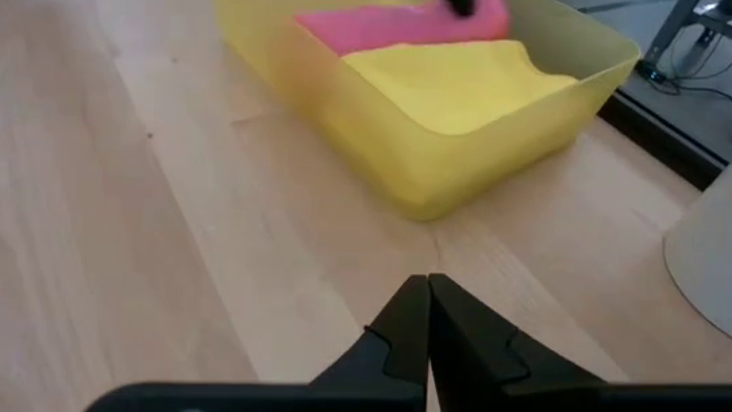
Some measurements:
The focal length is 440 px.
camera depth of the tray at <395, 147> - 21.5 cm.
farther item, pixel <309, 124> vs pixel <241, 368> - Pixel <309, 124>.
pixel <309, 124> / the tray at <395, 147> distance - 8.7 cm.
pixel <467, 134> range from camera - 19.4 cm.
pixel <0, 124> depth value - 25.3 cm.
